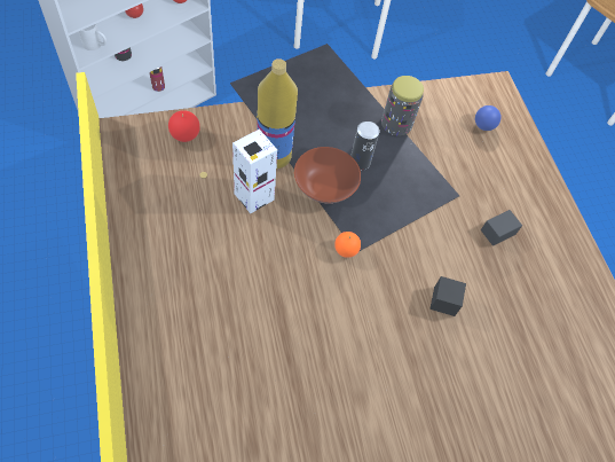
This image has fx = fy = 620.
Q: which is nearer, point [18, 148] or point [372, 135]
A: point [372, 135]
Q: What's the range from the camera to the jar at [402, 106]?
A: 152 cm
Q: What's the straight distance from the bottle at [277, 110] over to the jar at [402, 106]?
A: 35 cm
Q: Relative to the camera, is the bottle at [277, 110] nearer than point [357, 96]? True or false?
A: true
